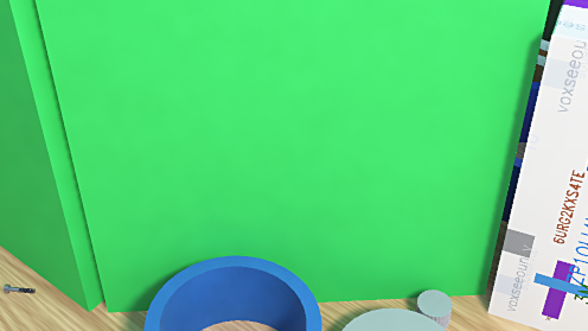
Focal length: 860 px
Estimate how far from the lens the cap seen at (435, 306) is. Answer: Close to 49.3 centimetres.
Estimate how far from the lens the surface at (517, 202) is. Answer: Close to 44.4 centimetres.
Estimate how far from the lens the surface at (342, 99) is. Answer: Close to 40.9 centimetres.
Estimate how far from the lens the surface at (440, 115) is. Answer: Close to 42.1 centimetres.
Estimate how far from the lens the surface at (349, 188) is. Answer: Close to 45.0 centimetres.
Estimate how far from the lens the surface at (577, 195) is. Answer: Close to 42.6 centimetres.
